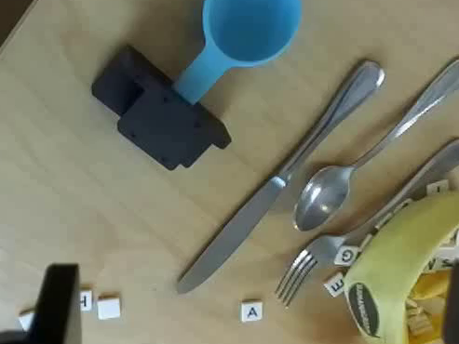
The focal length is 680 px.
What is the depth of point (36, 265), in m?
0.576
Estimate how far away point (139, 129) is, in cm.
50.9
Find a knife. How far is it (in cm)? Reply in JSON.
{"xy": [363, 82], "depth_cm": 55.4}
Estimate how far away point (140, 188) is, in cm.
56.4
